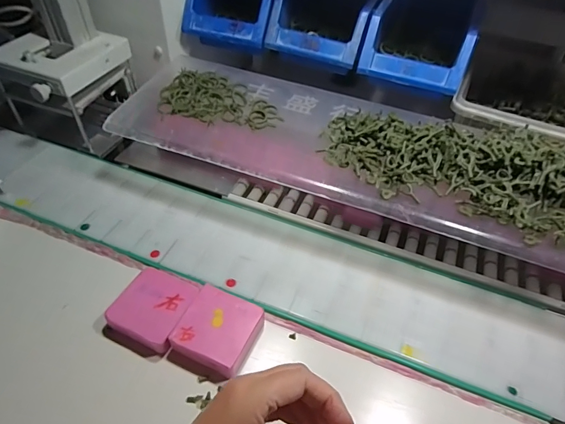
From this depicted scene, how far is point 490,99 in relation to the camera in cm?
54.8

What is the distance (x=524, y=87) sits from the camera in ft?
1.822

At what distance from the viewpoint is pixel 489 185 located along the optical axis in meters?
0.361

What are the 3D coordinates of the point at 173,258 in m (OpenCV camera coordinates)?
(-0.121, 0.053, 0.433)

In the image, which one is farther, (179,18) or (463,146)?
(179,18)

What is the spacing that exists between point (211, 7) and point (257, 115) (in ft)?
0.745

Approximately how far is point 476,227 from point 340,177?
0.138 metres

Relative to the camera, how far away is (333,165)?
0.406 m

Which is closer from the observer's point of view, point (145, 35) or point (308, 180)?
point (308, 180)

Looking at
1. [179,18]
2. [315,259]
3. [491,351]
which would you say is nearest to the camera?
[491,351]

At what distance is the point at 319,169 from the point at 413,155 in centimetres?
9.5

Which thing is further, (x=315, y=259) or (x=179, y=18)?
(x=179, y=18)

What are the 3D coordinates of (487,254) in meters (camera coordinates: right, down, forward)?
(0.248, 0.052, 0.463)

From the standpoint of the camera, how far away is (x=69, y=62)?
20.25 inches

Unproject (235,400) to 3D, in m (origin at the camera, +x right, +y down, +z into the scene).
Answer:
(-0.029, 0.116, 0.234)

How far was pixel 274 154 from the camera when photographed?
422mm

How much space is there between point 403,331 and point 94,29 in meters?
0.554

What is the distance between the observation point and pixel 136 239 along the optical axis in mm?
444

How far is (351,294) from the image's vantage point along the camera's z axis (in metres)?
0.409

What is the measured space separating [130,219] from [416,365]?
0.354 metres

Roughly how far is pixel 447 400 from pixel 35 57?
28.55 inches

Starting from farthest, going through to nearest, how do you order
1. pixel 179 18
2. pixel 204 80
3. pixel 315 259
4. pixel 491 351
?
1. pixel 179 18
2. pixel 204 80
3. pixel 315 259
4. pixel 491 351

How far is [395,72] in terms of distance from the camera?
0.477 metres
